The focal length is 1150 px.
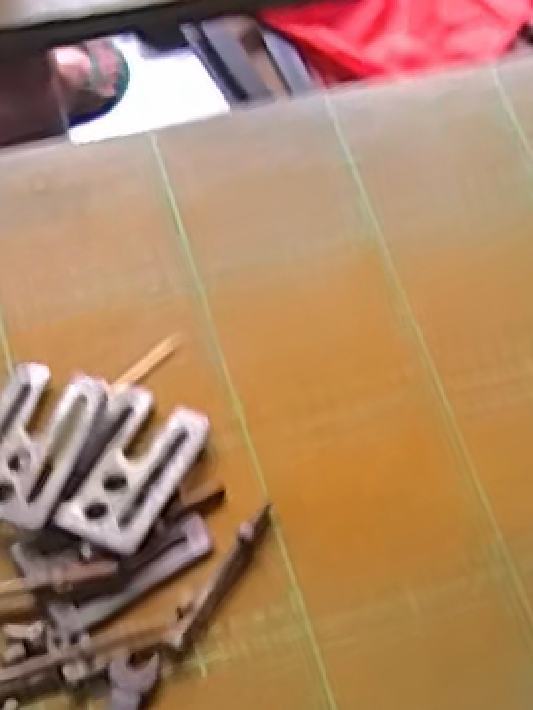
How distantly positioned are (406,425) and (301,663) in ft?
0.44

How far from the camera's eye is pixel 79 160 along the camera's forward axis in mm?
645

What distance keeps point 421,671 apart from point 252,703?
79 mm

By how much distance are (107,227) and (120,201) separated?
18 millimetres

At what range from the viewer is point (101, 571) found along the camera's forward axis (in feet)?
1.70

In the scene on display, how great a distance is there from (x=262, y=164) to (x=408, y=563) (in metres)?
0.24

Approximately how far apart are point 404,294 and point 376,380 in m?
0.05

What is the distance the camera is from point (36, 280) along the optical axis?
603mm

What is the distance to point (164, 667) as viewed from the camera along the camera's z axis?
0.51 meters

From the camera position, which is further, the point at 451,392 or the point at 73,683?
the point at 451,392

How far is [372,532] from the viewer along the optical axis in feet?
1.79

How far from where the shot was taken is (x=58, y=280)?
23.78 inches

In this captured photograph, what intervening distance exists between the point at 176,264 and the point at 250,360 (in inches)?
2.71

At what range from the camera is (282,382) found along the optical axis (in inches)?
22.78

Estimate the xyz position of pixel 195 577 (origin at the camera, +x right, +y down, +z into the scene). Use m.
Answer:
(-0.032, 0.102, 0.522)

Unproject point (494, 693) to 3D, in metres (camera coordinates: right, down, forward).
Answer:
(0.103, 0.153, 0.501)

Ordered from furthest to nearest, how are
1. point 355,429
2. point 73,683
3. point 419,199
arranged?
point 419,199
point 355,429
point 73,683

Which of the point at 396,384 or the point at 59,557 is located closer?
the point at 59,557

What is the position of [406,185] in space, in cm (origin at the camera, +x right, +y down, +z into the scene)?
(7.6, -9.2, 63.0)

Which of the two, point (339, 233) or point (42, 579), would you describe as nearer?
point (42, 579)

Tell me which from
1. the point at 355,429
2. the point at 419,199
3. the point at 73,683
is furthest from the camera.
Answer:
the point at 419,199

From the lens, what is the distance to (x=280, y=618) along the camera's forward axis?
0.52 m

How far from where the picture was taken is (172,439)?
0.56 m
